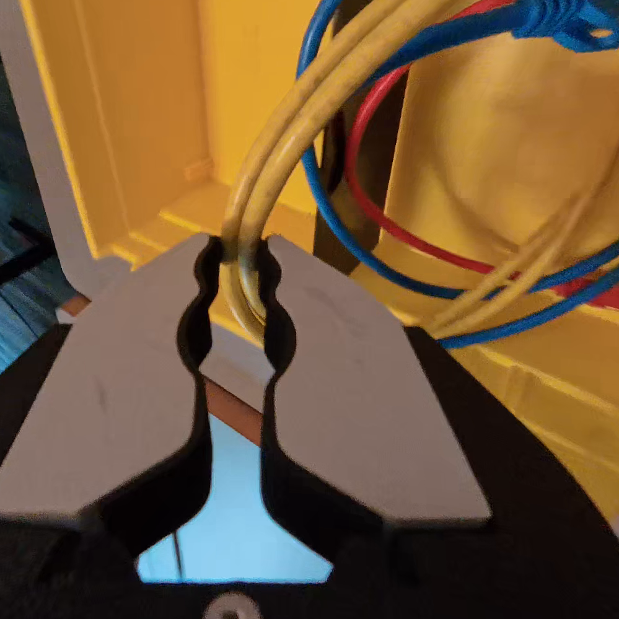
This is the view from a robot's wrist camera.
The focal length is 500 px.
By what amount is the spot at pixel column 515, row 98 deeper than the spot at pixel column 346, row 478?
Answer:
I'd say 13.7 cm.
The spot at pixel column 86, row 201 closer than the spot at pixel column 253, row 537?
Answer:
Yes
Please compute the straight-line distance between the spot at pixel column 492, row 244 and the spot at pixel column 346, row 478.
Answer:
About 20.1 cm.
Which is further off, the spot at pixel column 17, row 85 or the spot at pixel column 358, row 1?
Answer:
That's the spot at pixel column 17, row 85.
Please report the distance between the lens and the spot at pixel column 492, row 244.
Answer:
24.7 cm, roughly.
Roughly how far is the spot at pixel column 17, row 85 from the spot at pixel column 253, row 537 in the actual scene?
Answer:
Somewhere around 57.3 cm.
